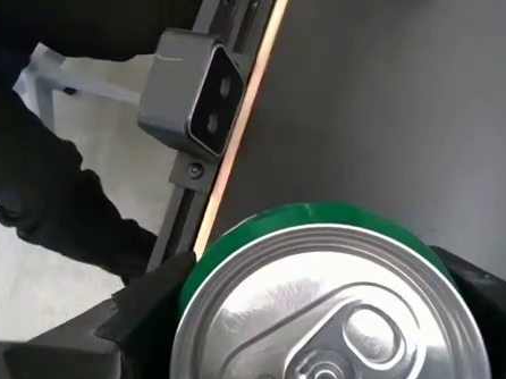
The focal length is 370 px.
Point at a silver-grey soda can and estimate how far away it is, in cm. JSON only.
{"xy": [328, 325], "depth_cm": 7.0}
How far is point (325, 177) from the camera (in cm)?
18.2
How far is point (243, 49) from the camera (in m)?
0.193
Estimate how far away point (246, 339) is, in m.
0.071
